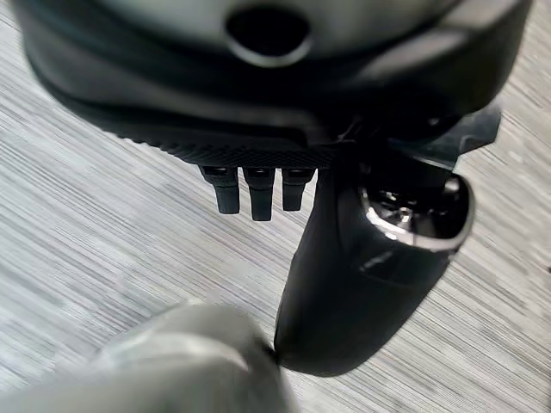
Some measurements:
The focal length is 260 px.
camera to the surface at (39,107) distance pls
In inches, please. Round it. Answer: The depth is 18 inches.
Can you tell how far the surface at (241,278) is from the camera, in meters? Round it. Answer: Looks like 0.49 meters.
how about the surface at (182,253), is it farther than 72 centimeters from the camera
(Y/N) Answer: N
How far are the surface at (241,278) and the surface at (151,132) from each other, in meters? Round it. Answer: Estimated: 0.45 meters.
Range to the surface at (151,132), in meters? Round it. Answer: It's about 0.07 meters away.
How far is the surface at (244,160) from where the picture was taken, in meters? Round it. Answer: The depth is 0.08 meters.
